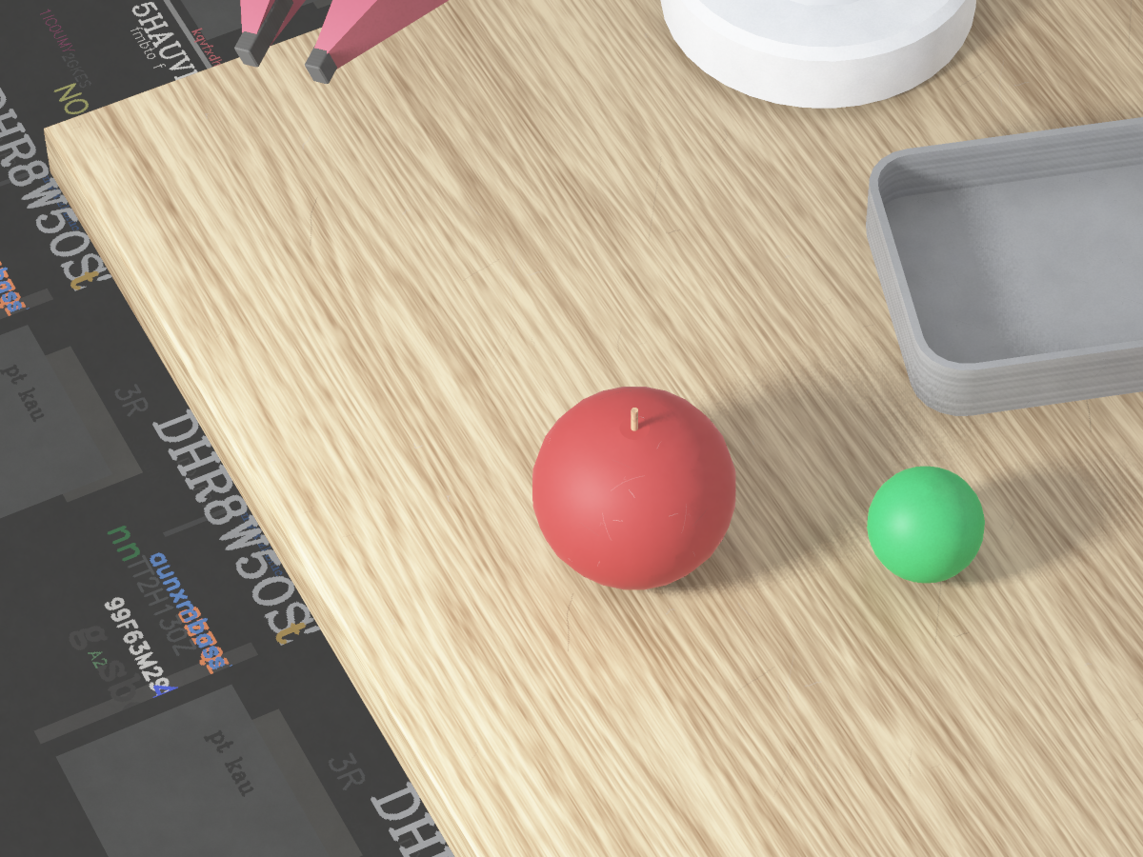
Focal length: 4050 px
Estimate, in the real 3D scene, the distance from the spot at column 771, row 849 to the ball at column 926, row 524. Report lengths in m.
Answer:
approximately 0.13m
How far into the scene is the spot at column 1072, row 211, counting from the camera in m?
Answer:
approximately 1.60m
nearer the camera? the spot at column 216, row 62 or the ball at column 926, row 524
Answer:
the ball at column 926, row 524
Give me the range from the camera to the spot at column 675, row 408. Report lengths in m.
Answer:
approximately 1.46m
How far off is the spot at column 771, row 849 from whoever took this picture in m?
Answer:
approximately 1.41m
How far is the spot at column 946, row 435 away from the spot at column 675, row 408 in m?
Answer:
approximately 0.13m
